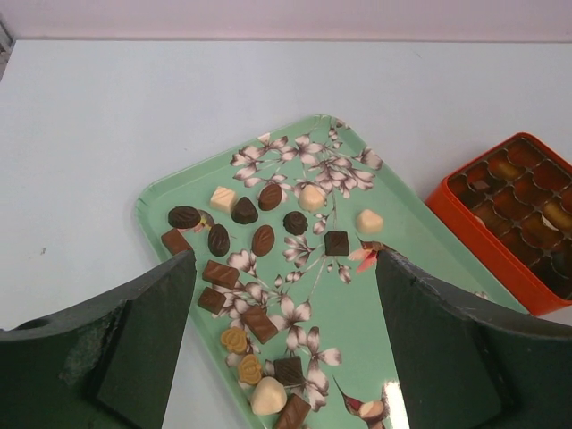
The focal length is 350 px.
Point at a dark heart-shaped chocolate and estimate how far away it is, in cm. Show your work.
Pixel: (245, 214)
Edge pixels: (236, 204), (253, 221)
Size in the image = √((253 - 236)² + (221 - 204)²) = 24 px
Physical size ≈ 2.8 cm
Depth = focal length · physical size / size in the image = 350 · 2.8 / 24 = 40.8 cm
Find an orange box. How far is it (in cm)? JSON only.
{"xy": [505, 203], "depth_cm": 42.6}
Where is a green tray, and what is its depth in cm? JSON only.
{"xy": [326, 307], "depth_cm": 37.1}
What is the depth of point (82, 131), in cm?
45.8
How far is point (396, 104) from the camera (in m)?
0.559
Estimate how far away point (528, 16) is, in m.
0.659
